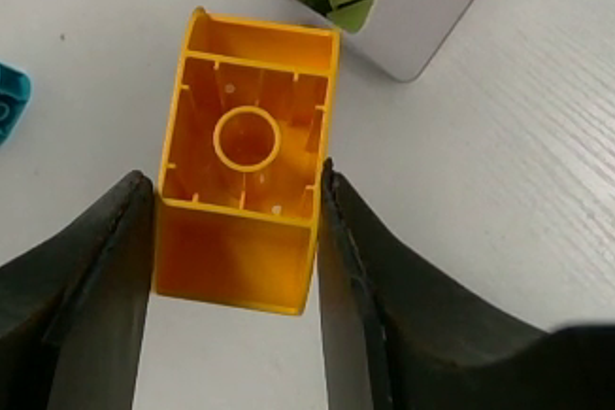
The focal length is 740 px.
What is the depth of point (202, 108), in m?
0.159
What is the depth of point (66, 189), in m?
0.516
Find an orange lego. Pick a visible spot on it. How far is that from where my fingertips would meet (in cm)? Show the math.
Where the fingertips would meet: pixel (237, 190), depth ≈ 14.9 cm
Orange lego: pixel (244, 148), depth ≈ 15.6 cm
Forward = object depth − fingertip depth = 15.6 − 14.9 = 0.7 cm
Right of the fingertips ≈ 0.1 cm
Down from the fingertips ≈ -0.8 cm
Total distance = √(forward² + right² + down²) = √(0.7² + 0.1² + (-0.8)²) = 1.1 cm
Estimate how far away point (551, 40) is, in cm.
37.4
